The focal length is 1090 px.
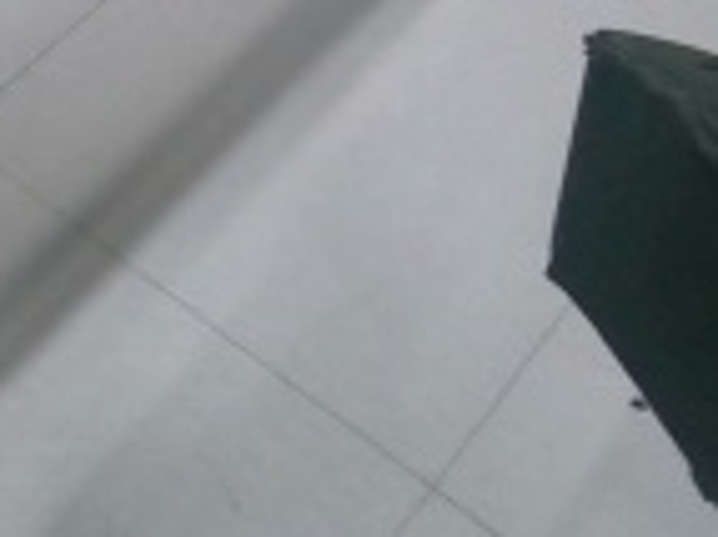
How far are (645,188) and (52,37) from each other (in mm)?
113

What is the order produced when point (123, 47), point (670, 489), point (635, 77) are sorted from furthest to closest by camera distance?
point (123, 47), point (670, 489), point (635, 77)

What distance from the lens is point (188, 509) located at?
0.140m

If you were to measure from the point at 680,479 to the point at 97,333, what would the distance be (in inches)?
3.05

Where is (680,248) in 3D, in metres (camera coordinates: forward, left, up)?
(0.097, -0.026, 0.002)

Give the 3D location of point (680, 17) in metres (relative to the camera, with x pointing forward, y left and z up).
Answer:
(0.188, -0.050, 0.041)

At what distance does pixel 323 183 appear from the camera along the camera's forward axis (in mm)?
167

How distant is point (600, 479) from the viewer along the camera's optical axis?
0.147 metres

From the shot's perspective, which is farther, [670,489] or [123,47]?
[123,47]

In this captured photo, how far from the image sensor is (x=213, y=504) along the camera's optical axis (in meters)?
0.141

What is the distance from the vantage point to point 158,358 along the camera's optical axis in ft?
0.493

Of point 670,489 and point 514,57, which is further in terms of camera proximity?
point 514,57

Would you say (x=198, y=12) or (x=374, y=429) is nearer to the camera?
(x=374, y=429)

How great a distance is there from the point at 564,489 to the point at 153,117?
81mm

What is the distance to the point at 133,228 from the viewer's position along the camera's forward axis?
6.34 inches

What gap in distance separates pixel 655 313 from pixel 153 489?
0.229ft

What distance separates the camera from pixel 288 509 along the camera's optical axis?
14.2 centimetres

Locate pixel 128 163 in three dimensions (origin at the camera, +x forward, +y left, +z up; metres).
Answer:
(0.167, 0.036, 0.016)

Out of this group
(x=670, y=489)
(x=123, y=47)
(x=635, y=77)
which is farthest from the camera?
(x=123, y=47)

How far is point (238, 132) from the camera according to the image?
17.1 cm

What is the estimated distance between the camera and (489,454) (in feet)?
0.485
